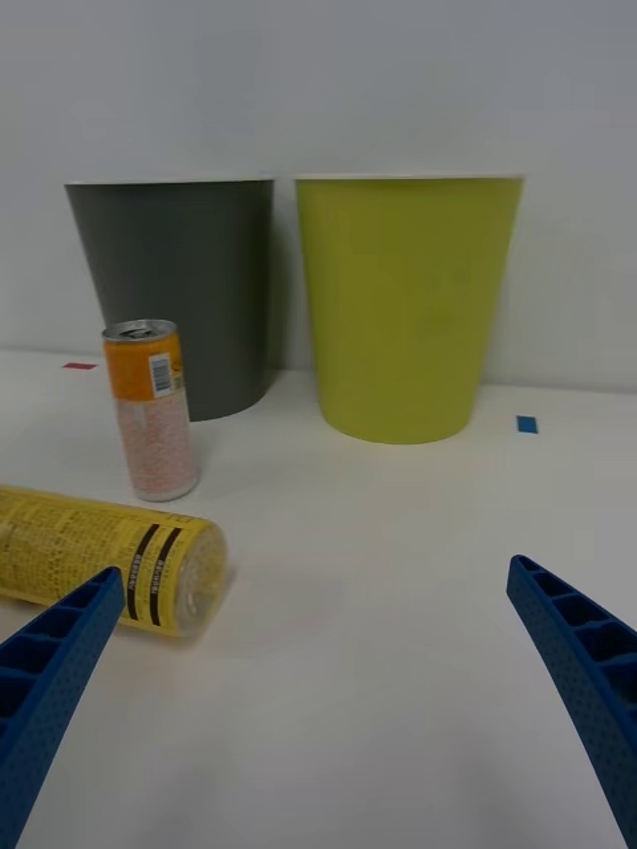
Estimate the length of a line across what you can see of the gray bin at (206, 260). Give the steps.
Real size ≈ 16.7 cm
Opposite edges: (99, 302), (268, 299)
Size in the image = √((268 - 99)² + (302 - 299)²) = 169 px
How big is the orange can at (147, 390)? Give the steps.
Real size ≈ 14.0 cm
Opposite edges: (138, 320), (163, 500)
Size in the image = √((163 - 138)² + (500 - 320)²) = 182 px
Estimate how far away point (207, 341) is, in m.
0.505
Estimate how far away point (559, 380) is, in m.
0.607
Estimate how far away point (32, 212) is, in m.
0.673
